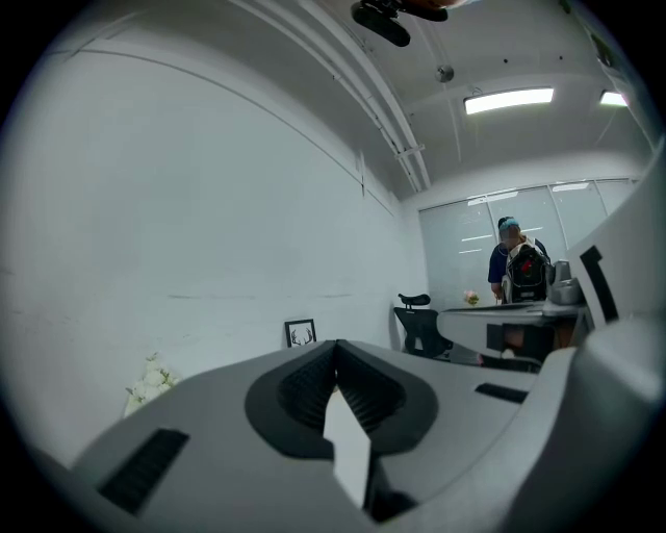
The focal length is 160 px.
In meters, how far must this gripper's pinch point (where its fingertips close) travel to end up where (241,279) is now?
0.59

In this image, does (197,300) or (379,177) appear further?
(379,177)

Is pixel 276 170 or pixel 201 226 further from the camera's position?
pixel 276 170

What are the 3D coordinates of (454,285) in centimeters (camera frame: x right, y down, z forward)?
(178.1, 27.8, 198.3)

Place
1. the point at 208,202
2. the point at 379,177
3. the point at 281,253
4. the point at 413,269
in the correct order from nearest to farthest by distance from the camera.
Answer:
the point at 208,202 < the point at 281,253 < the point at 379,177 < the point at 413,269

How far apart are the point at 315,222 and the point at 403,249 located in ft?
5.87

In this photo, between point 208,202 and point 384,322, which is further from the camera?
point 384,322

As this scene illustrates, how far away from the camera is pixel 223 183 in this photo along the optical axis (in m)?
0.52

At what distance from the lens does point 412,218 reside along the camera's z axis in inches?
95.83

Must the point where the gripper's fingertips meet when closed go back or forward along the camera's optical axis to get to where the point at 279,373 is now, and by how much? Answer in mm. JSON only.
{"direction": "back", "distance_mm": 49}

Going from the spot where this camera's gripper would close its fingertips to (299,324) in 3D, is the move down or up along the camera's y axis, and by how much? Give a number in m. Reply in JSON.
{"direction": "down", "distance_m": 0.224}

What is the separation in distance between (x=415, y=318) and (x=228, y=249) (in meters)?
1.72

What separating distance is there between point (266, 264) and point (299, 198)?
43.1cm

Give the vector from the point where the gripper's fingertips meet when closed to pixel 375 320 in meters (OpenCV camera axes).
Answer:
(0.374, 0.437, 1.268)

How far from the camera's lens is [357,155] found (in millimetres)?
1513

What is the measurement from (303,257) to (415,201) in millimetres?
2489

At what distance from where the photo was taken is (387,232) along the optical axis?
6.022 ft

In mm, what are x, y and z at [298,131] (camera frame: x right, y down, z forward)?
(-242, -925, 863)

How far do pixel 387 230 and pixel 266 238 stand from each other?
61.17 inches

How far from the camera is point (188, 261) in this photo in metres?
0.42

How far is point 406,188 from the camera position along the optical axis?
2512 mm

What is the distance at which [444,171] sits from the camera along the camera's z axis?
2.10 m

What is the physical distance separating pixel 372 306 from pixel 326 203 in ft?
3.07

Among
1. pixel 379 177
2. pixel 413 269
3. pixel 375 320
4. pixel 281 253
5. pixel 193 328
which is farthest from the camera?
pixel 413 269

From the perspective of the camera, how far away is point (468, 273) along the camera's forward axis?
6.141ft

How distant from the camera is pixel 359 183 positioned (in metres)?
1.43

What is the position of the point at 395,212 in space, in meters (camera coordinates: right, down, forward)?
(0.950, -0.827, 2.235)
